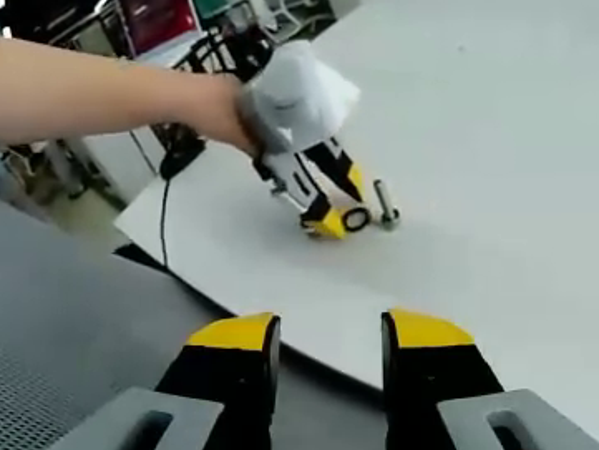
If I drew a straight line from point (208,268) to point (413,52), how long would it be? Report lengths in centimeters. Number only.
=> 55.0
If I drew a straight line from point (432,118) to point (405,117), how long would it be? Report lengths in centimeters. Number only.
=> 4.3
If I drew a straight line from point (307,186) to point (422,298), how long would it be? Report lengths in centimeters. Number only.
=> 14.1
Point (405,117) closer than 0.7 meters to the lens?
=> yes
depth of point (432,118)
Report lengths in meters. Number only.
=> 0.439
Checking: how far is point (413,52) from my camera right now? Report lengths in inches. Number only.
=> 23.9
